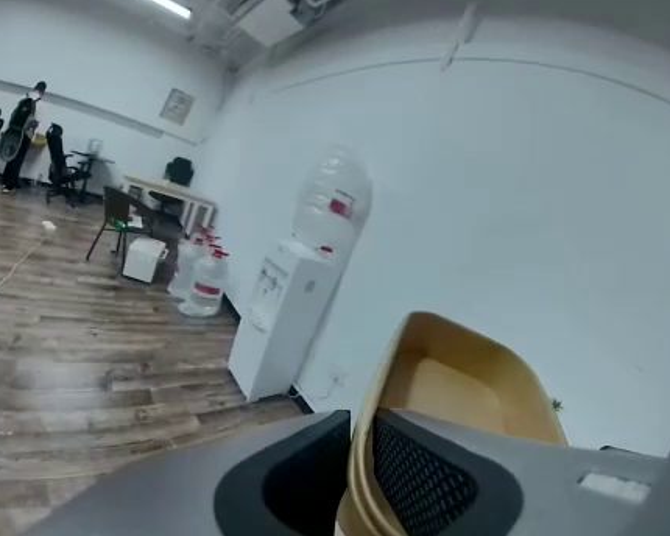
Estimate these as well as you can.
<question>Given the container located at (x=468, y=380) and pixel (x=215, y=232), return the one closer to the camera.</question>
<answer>container located at (x=468, y=380)</answer>
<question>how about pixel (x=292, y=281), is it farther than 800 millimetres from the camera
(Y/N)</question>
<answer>Y</answer>
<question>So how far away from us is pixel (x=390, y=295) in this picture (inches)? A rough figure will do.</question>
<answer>42</answer>
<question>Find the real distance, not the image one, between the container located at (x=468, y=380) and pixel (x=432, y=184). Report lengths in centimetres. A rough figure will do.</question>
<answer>104</answer>
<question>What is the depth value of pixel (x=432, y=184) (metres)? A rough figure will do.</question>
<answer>1.01</answer>
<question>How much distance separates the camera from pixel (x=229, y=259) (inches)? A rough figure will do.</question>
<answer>89</answer>
